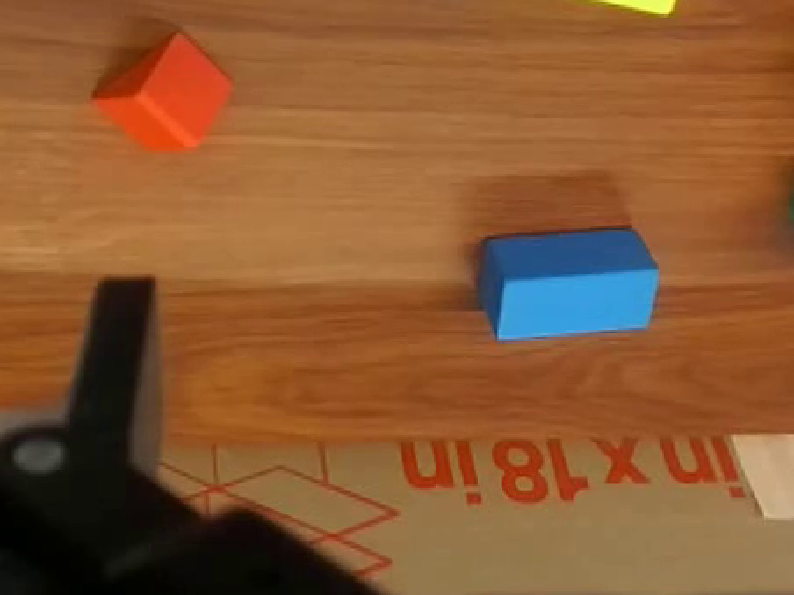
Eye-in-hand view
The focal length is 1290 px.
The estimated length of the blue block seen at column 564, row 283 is 6.9 cm.
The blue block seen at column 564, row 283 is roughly 3.9 cm across.
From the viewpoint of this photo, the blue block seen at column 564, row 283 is 49.4 cm away.
